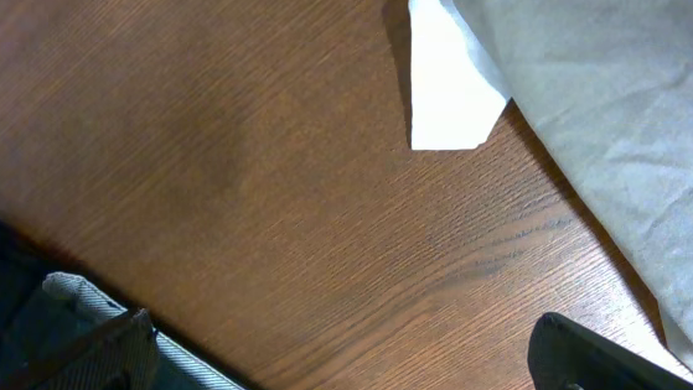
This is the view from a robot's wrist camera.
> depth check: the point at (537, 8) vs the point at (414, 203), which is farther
point at (414, 203)
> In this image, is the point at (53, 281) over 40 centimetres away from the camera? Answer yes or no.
No.
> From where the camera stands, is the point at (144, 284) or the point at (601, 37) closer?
point at (601, 37)
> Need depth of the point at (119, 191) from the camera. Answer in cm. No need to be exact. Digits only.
28
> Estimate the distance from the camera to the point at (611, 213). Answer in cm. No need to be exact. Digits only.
22
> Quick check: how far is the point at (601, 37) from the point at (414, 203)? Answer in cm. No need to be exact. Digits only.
13
